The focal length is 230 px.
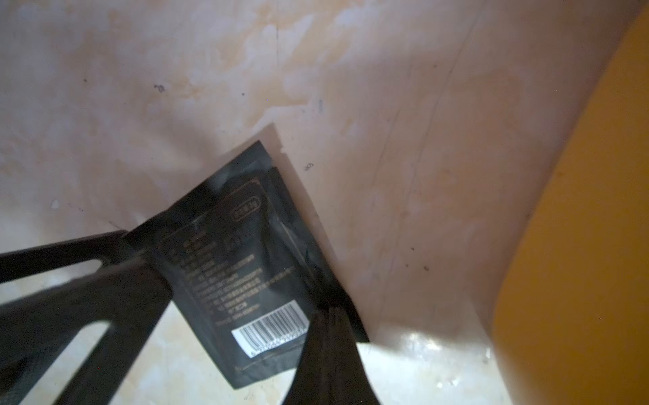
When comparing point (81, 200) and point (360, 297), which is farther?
point (81, 200)

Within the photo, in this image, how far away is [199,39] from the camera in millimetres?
97

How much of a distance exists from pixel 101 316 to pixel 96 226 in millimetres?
93

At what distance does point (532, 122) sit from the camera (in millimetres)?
72

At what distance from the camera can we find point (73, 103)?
0.12 meters

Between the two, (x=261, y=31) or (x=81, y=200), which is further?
(x=81, y=200)

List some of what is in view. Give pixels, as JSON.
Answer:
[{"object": "yellow storage box", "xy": [579, 245]}]

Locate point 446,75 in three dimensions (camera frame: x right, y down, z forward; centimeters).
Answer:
(4.0, -3.9, 7.6)

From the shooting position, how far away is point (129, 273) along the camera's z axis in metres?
0.07

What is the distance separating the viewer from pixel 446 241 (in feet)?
0.28

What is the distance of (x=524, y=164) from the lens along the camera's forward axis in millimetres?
74

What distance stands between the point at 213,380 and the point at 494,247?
0.492 ft

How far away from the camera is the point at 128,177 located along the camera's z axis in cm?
11.7

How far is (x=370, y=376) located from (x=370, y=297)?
0.116 feet

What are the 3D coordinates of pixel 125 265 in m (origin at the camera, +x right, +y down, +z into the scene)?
(-0.064, 0.019, 0.072)

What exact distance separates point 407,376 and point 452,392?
18 mm

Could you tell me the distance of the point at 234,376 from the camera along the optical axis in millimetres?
117

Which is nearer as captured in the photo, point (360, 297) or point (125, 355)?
point (125, 355)
